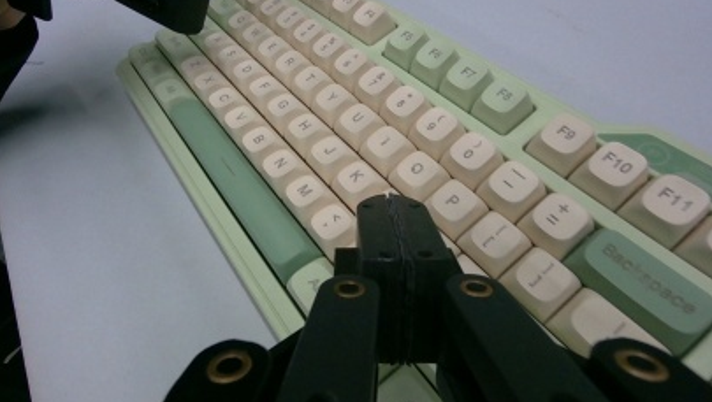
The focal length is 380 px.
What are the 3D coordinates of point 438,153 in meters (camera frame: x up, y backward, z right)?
(0.018, -0.147, 0.032)

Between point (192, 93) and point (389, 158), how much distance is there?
0.116 m

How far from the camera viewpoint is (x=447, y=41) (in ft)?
0.564

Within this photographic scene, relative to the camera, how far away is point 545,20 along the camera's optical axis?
0.733ft

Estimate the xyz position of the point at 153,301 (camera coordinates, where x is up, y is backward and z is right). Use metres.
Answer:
(-0.044, -0.166, -0.088)

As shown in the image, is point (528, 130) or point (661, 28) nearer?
point (528, 130)

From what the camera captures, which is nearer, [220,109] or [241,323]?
[241,323]

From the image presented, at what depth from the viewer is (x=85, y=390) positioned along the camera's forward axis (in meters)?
0.150

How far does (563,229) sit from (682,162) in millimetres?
54

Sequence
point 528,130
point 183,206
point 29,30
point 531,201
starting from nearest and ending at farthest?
point 531,201
point 528,130
point 183,206
point 29,30

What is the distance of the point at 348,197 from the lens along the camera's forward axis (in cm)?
14.5

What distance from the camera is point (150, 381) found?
0.147 m

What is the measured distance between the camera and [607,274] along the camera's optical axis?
11.0 centimetres

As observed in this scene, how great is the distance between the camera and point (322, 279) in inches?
5.10

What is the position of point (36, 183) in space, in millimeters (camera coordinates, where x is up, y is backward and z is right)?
(10, -220, -186)

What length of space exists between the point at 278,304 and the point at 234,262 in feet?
0.088

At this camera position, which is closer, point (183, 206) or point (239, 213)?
point (239, 213)

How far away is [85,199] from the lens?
0.206 meters

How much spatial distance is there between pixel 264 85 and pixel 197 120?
3.6 centimetres

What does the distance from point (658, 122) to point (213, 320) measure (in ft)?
0.704

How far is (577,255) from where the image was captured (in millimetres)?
117

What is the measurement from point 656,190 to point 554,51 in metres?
0.120

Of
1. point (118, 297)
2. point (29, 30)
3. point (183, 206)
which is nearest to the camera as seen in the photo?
point (118, 297)
